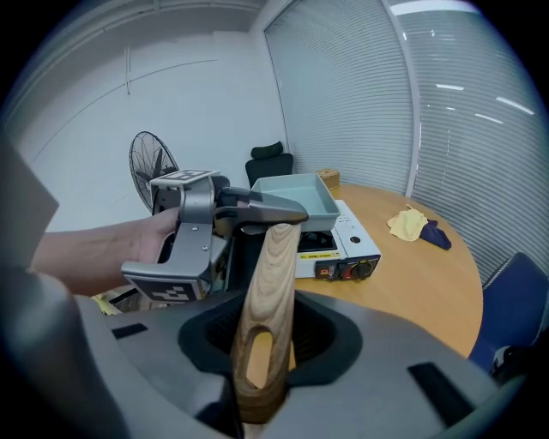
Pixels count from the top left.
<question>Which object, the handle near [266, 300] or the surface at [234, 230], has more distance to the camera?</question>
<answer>The surface at [234, 230].</answer>
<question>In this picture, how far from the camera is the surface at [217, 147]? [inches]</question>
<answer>40.8 inches.</answer>
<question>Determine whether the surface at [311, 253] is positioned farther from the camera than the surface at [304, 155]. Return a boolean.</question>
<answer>False</answer>
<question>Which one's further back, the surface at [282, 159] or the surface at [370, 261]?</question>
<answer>The surface at [282, 159].</answer>
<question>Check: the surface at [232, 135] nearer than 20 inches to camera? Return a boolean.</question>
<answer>False</answer>
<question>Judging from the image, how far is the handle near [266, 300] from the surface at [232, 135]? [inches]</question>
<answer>52.4 inches.</answer>
